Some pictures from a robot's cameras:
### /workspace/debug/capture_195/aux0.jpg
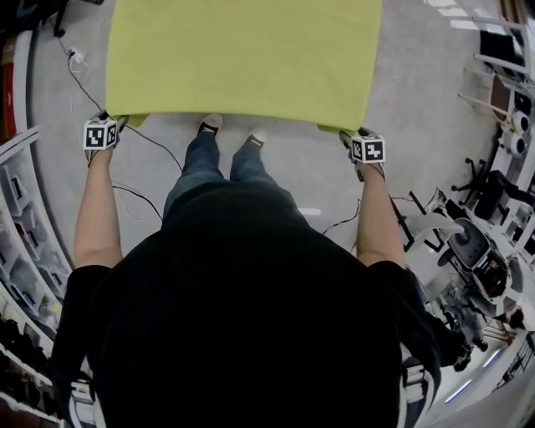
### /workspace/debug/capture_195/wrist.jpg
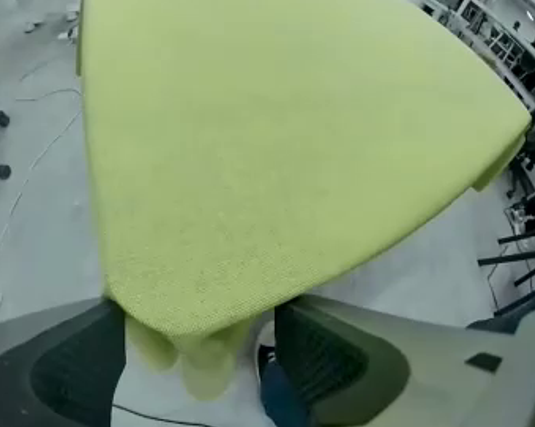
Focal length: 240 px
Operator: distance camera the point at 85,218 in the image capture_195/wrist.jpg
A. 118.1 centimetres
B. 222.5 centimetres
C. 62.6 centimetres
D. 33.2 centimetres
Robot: A
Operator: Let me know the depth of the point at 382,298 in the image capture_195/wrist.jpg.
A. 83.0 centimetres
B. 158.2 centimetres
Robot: B
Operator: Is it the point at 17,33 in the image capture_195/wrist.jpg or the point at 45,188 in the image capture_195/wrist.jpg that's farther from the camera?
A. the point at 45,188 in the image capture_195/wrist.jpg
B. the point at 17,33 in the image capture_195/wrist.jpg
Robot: B
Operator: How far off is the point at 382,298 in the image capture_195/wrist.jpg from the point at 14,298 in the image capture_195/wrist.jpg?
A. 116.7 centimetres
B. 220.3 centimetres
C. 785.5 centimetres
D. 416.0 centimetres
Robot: B
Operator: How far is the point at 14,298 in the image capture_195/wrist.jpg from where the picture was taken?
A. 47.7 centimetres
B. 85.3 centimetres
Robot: B
